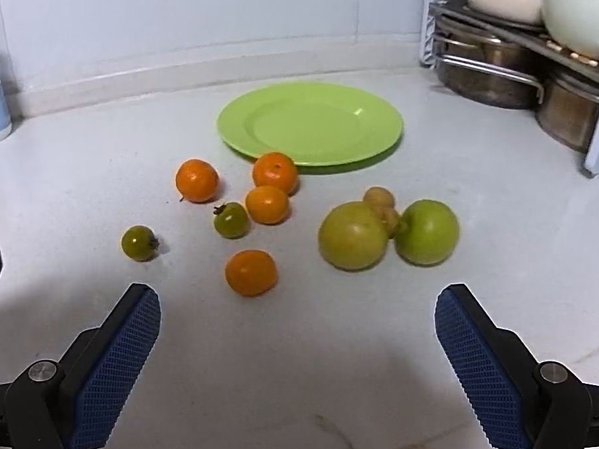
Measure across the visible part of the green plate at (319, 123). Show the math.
True span ~ 21.7 cm
Edge pixels: (217, 124), (402, 124)
Span in the image = 402 - 217 = 185 px
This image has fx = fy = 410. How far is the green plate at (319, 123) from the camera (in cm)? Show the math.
Depth = focal length * true span / span in the image = 410 * 21.7 / 185 = 48.1 cm
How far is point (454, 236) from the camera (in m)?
0.279
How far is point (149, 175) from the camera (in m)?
0.412
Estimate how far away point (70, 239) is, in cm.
32.2
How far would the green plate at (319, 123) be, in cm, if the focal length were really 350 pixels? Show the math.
Depth = focal length * true span / span in the image = 350 * 21.7 / 185 = 41.1 cm
